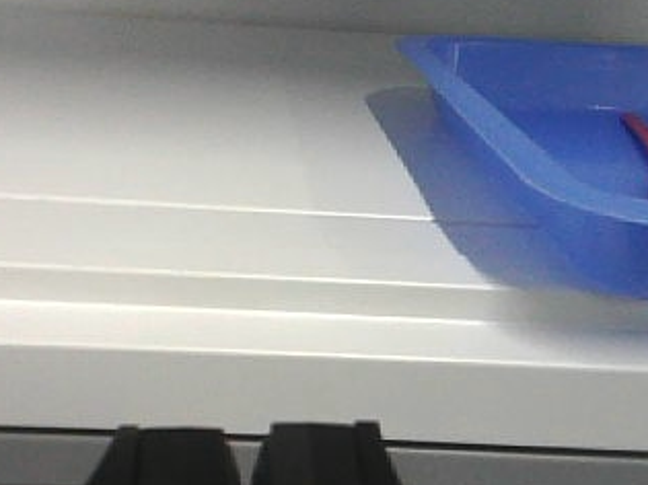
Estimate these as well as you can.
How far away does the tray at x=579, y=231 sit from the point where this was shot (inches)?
10.4
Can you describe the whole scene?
A blue plastic tray sits on the right side of a pale, ridged surface and casts a shadow to its left. Part of a red object is visible inside it. Two dark gripper tips show at the bottom edge, and the rest of the surface is empty.
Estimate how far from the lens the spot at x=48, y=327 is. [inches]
9.7
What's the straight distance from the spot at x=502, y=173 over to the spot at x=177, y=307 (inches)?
4.2
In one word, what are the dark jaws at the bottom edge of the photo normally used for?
Gripping
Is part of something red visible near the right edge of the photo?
Yes, part of something red can be seen near the right edge.
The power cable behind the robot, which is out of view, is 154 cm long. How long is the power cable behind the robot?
The power cable is 154 cm long.
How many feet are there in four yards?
12 feet
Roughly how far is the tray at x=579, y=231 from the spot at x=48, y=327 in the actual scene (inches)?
5.3
